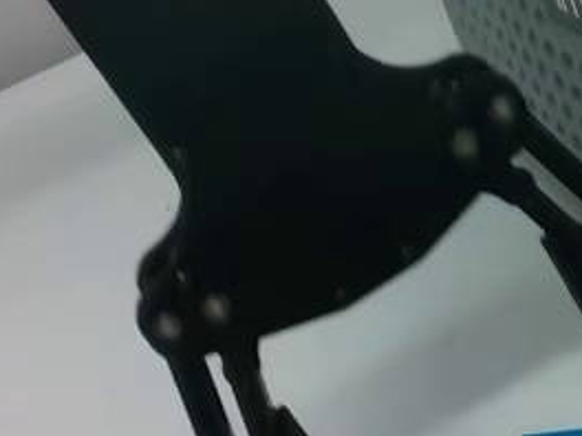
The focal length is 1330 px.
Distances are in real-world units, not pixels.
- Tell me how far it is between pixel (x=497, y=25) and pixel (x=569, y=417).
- 11.5cm
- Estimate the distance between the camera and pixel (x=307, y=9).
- 25.6cm
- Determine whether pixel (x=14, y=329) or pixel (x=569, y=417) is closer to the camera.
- pixel (x=569, y=417)
